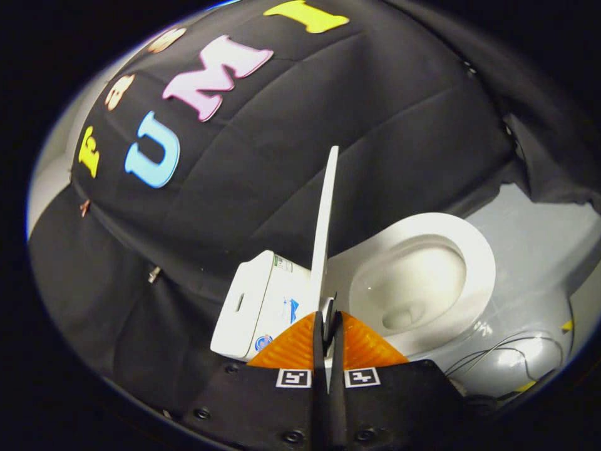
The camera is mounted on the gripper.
Comparing pixel (190, 151) with pixel (385, 247), the object at greater depth is pixel (190, 151).
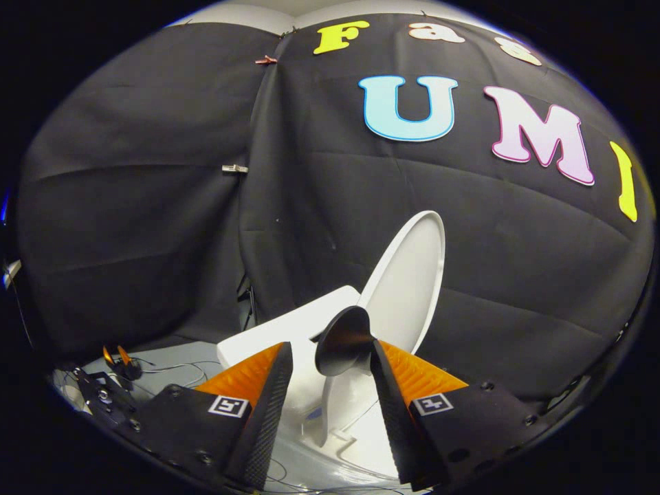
Comparing pixel (268, 241) with pixel (443, 308), the object at greater depth is pixel (268, 241).
